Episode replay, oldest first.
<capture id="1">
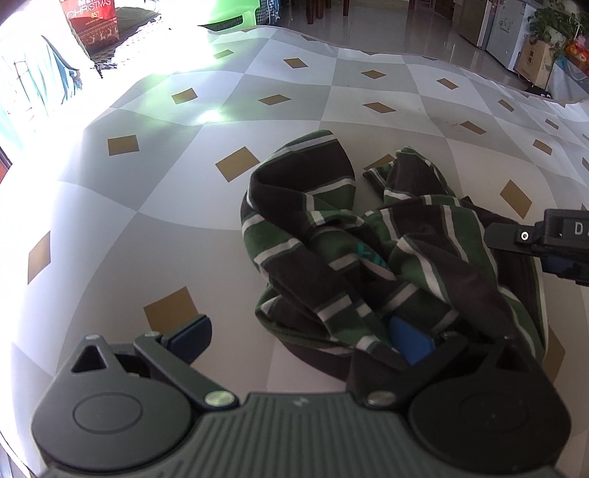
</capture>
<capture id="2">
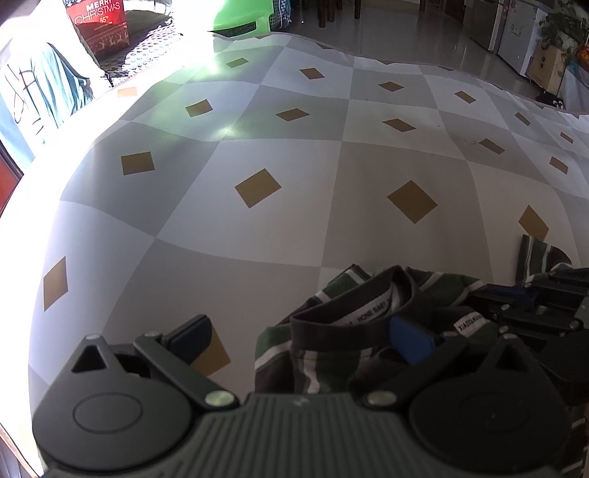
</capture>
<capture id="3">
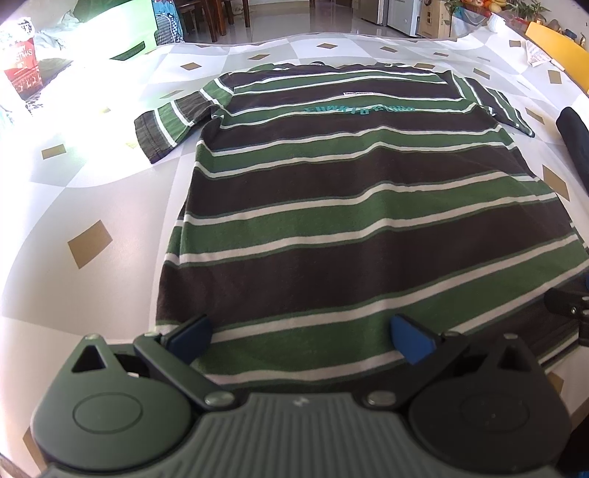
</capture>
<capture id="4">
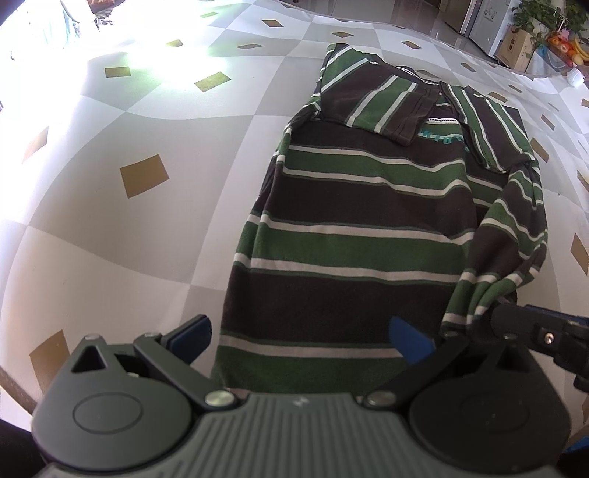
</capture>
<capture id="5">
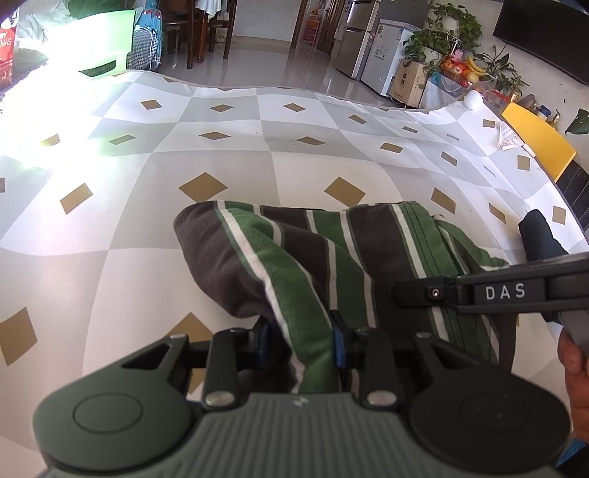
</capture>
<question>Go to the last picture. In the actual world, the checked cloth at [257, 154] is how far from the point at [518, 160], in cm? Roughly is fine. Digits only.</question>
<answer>75</answer>
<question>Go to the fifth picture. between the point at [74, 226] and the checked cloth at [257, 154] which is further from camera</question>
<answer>checked cloth at [257, 154]</answer>
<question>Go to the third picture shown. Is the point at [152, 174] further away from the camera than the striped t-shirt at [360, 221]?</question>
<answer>yes</answer>
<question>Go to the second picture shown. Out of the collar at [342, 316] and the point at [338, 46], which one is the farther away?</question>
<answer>point at [338, 46]</answer>
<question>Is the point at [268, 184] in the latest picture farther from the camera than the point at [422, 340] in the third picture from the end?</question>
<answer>yes</answer>
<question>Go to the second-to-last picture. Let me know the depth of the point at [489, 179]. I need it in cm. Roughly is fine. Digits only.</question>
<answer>24</answer>
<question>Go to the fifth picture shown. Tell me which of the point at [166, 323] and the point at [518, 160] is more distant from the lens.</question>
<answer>point at [518, 160]</answer>
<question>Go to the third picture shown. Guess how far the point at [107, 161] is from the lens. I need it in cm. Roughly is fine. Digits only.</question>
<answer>29</answer>
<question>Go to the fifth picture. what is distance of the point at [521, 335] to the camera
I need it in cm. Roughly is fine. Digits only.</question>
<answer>23</answer>
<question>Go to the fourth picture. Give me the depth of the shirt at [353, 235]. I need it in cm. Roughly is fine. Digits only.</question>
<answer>19</answer>
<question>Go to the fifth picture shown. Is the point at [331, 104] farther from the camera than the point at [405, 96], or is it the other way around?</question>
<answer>point at [405, 96]</answer>
